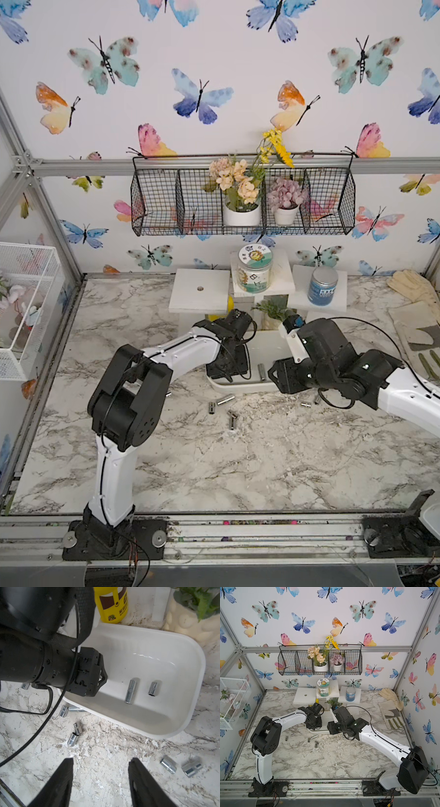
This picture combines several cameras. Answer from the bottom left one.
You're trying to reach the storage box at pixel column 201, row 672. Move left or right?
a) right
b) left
a)
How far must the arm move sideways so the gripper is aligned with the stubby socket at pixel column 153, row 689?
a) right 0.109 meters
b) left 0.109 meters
a)
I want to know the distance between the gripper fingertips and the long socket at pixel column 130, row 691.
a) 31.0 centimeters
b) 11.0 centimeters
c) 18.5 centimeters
c)
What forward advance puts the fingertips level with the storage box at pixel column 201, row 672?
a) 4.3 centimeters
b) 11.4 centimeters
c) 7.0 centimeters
b)
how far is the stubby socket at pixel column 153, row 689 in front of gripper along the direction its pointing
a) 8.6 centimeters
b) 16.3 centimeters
b)
